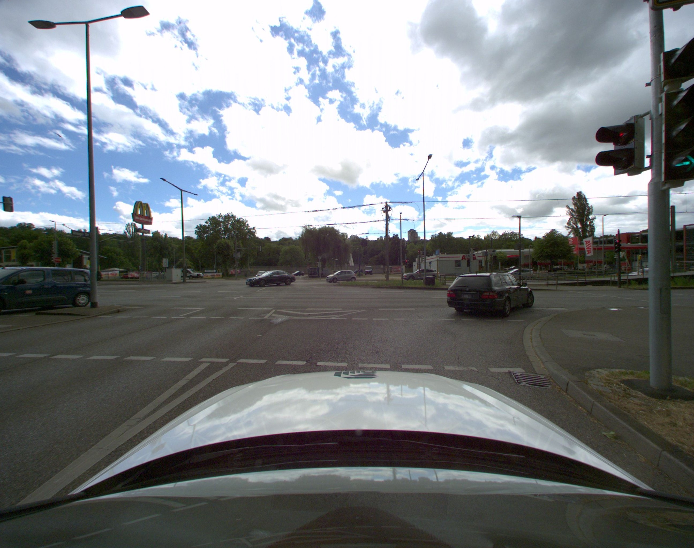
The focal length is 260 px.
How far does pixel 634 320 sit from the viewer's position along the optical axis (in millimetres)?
7474

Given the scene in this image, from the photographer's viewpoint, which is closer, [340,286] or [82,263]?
[340,286]

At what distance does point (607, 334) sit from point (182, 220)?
3711 centimetres

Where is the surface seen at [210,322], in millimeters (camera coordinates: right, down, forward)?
(-4427, 1543, 8137)

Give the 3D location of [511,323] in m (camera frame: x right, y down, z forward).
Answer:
(4.70, 1.48, 7.64)

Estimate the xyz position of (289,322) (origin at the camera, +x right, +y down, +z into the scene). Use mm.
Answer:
(-1936, 1517, 8065)

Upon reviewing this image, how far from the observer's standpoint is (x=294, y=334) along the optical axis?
6484mm

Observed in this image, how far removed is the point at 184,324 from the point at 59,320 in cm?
428

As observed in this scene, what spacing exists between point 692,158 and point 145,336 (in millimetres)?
9628

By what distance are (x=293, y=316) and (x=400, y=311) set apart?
4.05 metres

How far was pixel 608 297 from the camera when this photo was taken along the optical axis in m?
13.5

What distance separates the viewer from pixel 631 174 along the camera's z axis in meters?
3.17

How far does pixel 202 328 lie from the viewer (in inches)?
288

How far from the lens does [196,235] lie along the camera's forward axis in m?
63.7

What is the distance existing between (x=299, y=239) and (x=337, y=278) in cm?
4020

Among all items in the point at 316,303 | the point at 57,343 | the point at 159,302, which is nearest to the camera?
the point at 57,343

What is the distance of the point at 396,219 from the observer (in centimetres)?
2972

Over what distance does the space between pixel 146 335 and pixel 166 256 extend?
53.7 metres

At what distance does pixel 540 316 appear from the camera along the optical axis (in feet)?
28.6

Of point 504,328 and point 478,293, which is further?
point 478,293

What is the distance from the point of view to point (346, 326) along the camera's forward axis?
24.1 feet

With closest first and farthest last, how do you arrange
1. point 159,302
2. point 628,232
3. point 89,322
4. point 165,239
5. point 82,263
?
point 89,322, point 159,302, point 165,239, point 82,263, point 628,232
